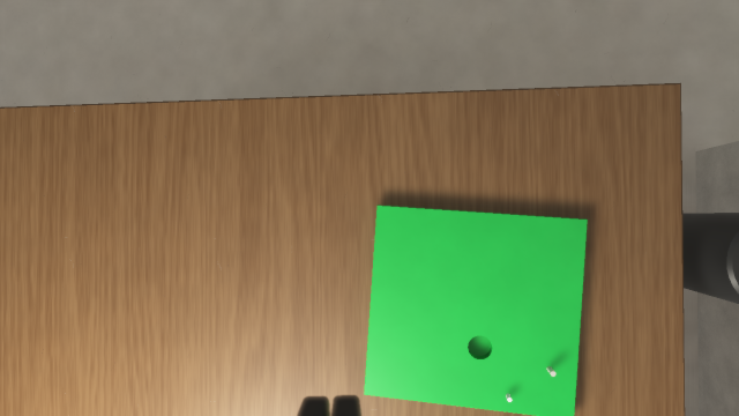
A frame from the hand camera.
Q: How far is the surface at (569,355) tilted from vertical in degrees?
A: 90
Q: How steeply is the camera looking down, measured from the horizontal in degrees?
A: 82
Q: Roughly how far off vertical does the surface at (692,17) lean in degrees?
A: 90
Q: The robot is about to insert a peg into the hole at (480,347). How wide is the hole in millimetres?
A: 23
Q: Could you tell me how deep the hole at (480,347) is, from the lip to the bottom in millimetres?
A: 11
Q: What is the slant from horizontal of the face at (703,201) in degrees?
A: 90
